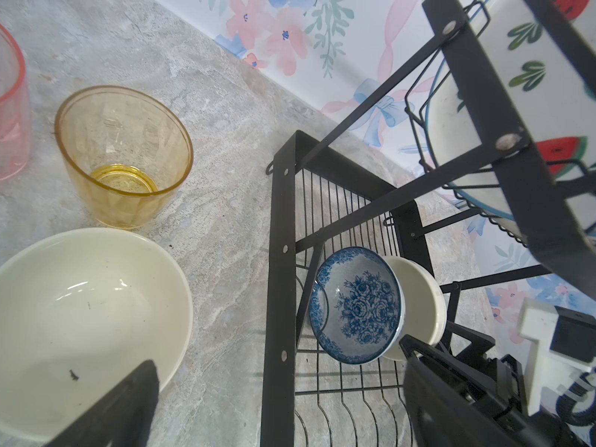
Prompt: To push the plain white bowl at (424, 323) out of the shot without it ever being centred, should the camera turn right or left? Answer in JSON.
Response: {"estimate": "left"}

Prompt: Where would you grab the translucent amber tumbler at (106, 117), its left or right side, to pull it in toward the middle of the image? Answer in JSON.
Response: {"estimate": "right"}

